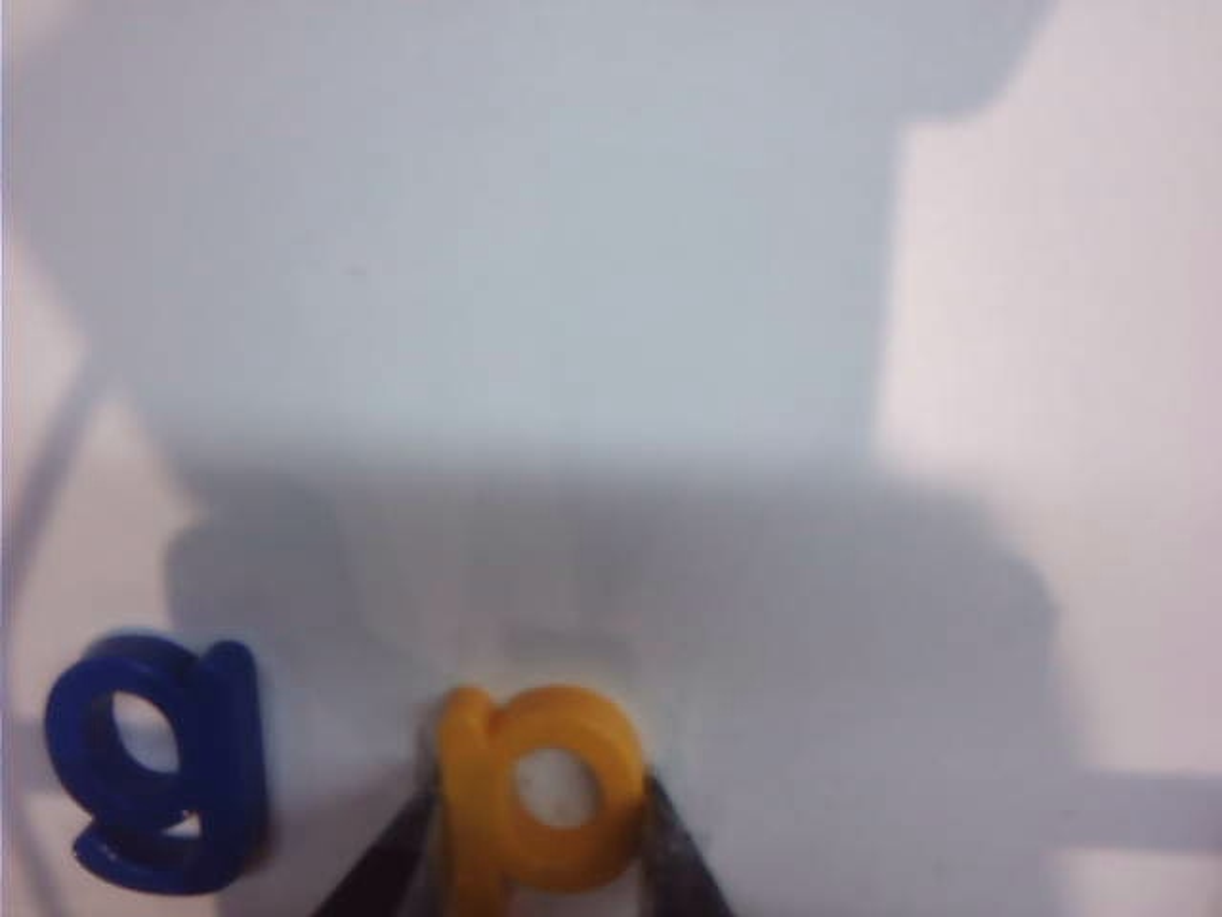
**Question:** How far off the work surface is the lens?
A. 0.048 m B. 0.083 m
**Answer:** B

